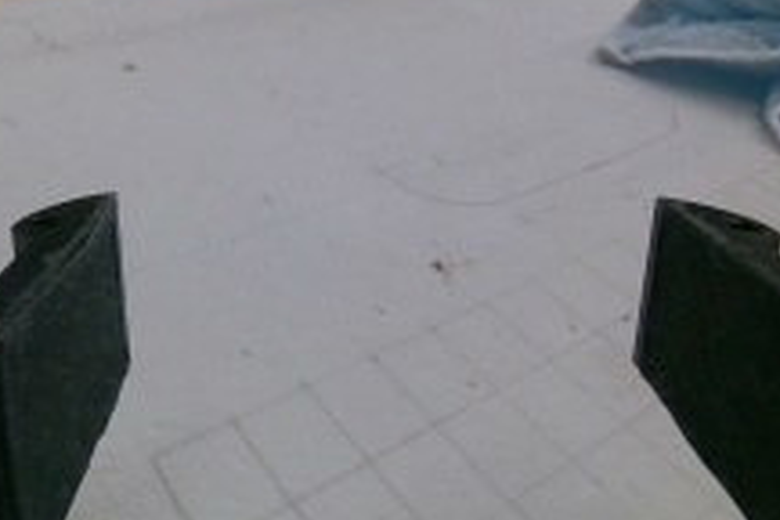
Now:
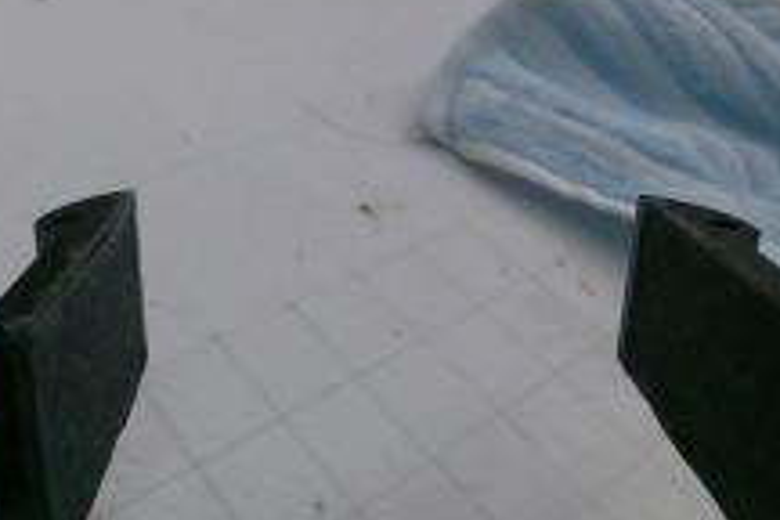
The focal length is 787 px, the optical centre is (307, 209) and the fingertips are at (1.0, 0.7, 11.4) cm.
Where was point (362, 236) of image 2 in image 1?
[436, 292]
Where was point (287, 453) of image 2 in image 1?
[374, 494]
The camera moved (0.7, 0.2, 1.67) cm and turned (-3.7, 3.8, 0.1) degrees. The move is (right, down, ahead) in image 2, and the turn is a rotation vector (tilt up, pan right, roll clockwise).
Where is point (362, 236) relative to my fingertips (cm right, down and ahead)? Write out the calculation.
Match in image 1: (436, 292)
Lens distortion: small
Without the rotation = (436, 292) rotated by (3.7, -3.8, -0.1) degrees = (383, 240)
Shift in x = 383 - 362 = 21 px
Pixels from centre = 383 - 307 = 76 px
Depth = (focal length × move right - pixels from centre × move ahead) / shift = (787 × 0.7 - 76 × 1.67) / 21 = (550.9 - 126.92) / 21 = 423.98 / 21 = 20.2 cm
Right of the camera = (x - centre x) × depth / focal length = (362 - 307) × 20.2 / 787 = 1.4 cm
Down from the camera = (y - centre y) × depth / focal length = (236 - 209) × 20.2 / 787 = 0.7 cm
Offset = (right, down, depth) - fingertips = (1.4, 0.7, 20.2) - (1.0, 0.7, 11.4) = (0.4, 0.0, 8.8) cm
Would closing now pinch that exact spot? no
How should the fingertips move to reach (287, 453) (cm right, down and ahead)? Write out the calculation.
Match in image 1: (374, 494)
Lens distortion: small
Without the rotation = (374, 494) rotated by (3.7, -3.8, -0.1) degrees = (321, 437)
Shift in x = 321 - 287 = 34 px
Pixels from centre = 321 - 307 = 14 px
Depth = (focal length × move right - pixels from centre × move ahead) / shift = (787 × 0.7 - 14 × 1.67) / 34 = (550.9 - 23.38) / 34 = 527.52 / 34 = 15.5 cm
Right of the camera = (x - centre x) × depth / focal length = (287 - 307) × 15.5 / 787 = -0.4 cm
Down from the camera = (y - centre y) × depth / focal length = (453 - 209) × 15.5 / 787 = 4.8 cm
Offset = (right, down, depth) - fingertips = (-0.4, 4.8, 15.5) - (1.0, 0.7, 11.4) = (-1.4, 4.1, 4.1) cm
Would closing now pinch that exact spot? no
